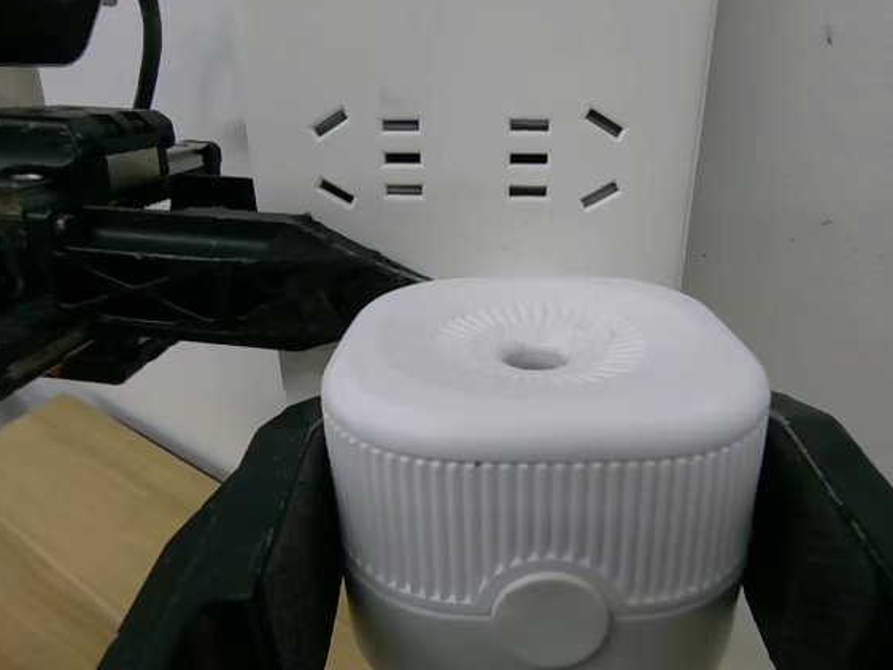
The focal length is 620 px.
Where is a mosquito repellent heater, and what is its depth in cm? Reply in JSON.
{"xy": [542, 419], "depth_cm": 6.4}
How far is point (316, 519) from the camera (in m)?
0.073
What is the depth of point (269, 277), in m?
0.114
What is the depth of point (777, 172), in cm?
14.1
